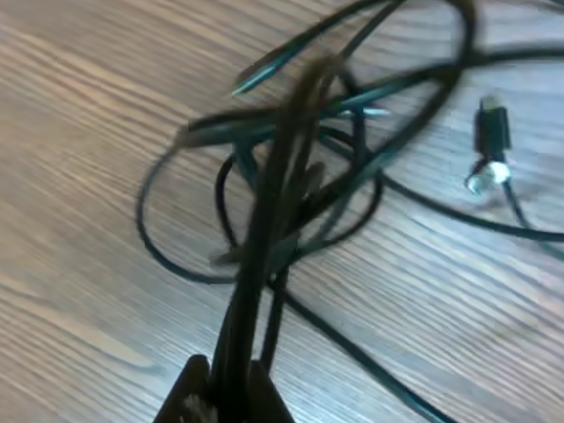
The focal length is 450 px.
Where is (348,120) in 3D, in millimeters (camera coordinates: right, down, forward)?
(35, -49, 247)

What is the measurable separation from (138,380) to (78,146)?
163 mm

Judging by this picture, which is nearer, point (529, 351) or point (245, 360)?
point (245, 360)

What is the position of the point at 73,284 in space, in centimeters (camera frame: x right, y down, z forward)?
(-14.4, 5.0, 29.1)

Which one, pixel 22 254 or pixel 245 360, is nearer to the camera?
pixel 245 360

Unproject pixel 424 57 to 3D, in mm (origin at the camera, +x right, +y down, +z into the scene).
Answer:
(73, -79, 240)

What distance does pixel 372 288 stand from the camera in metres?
0.261

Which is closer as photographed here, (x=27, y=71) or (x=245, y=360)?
(x=245, y=360)

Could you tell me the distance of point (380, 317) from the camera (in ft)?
0.861

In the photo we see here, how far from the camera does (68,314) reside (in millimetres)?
295

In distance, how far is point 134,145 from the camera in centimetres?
27.1

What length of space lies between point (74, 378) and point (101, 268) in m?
0.089

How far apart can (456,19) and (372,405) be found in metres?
0.219

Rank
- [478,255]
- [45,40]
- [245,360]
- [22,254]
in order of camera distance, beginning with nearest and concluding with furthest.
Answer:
1. [245,360]
2. [478,255]
3. [45,40]
4. [22,254]

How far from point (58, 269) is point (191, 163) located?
0.125 meters

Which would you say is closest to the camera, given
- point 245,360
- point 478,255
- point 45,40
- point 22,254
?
point 245,360

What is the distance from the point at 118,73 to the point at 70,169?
0.232 ft

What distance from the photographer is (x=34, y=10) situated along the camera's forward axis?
26.9 cm

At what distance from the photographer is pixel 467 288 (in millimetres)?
253

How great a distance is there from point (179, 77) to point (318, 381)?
20.3 cm

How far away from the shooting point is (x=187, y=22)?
256 millimetres

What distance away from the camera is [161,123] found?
0.873ft

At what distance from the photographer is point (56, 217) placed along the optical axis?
0.286 m
